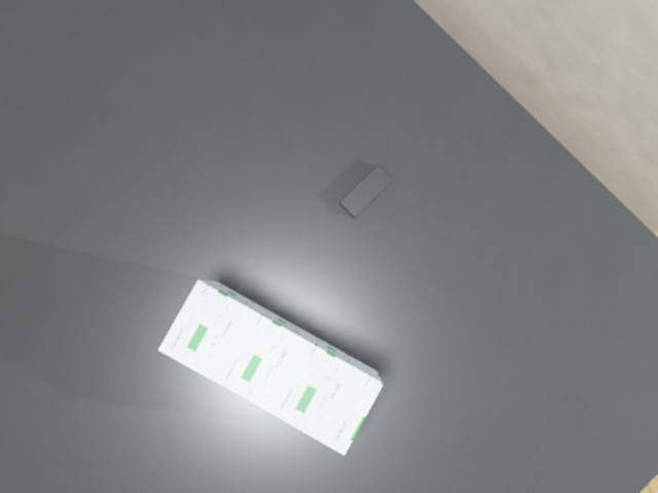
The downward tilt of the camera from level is 86 degrees.
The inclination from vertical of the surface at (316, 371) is 90 degrees.
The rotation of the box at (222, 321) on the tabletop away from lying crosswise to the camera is 29 degrees.
